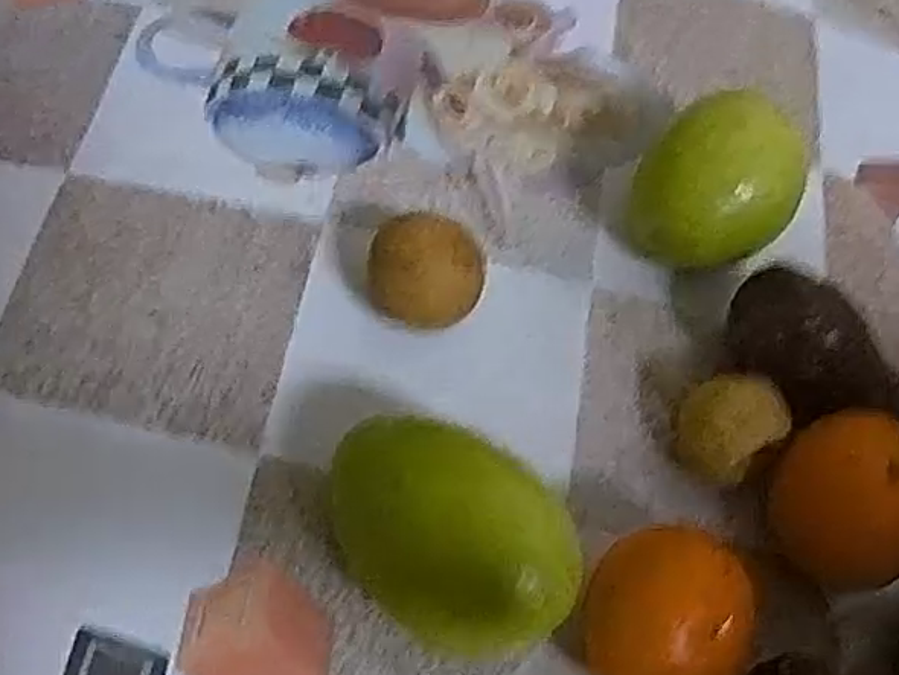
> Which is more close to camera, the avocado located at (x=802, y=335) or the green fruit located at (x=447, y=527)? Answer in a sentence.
Comparing how far the avocado located at (x=802, y=335) and the green fruit located at (x=447, y=527) are from the camera, the nearer is the green fruit.
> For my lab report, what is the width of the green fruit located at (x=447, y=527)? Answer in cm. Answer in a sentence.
Side to side, the width of the green fruit located at (x=447, y=527) is about 3.5cm.
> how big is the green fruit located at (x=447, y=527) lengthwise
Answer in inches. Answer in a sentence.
The physical length of the green fruit located at (x=447, y=527) comes to roughly 2.0in.
